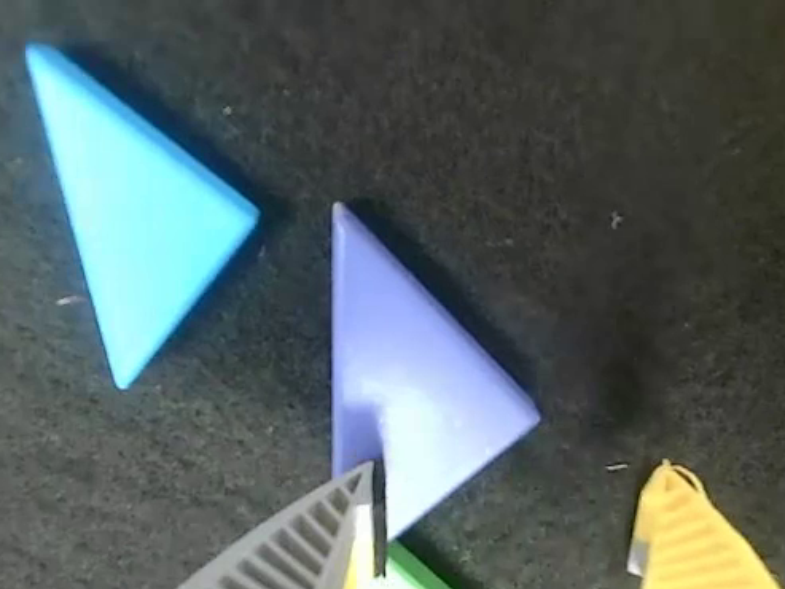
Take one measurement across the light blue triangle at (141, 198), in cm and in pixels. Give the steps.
Actual span ≈ 2.0 cm
Opposite edges: (69, 219), (218, 177)
Span in the image = √((218 - 69)² + (219 - 177)²) = 155 px
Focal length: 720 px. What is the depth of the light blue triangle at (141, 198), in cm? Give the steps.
Depth = focal length · actual span / span in the image = 720 · 2.0 / 155 = 9.3 cm
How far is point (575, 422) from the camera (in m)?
0.122
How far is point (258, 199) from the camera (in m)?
0.106
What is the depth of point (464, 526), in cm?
13.0
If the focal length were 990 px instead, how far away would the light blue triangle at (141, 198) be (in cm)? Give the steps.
Depth = focal length · actual span / span in the image = 990 · 2.0 / 155 = 12.8 cm
